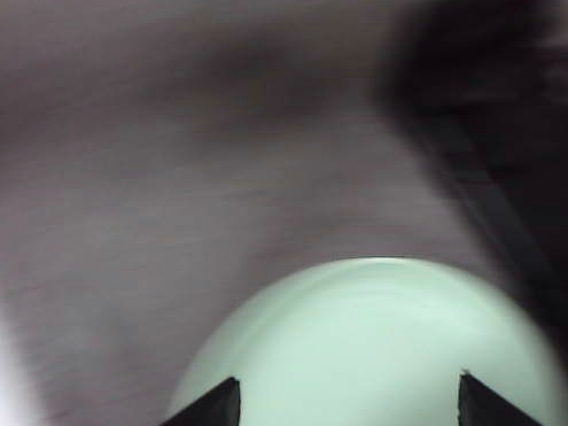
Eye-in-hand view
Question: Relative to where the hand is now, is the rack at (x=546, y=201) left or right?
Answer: right

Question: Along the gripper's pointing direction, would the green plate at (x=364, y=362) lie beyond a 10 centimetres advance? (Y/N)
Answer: Y.

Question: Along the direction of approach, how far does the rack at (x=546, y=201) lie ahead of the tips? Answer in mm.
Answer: 216

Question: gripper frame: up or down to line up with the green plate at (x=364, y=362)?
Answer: down

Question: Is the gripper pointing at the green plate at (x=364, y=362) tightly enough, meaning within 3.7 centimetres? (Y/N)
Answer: N.

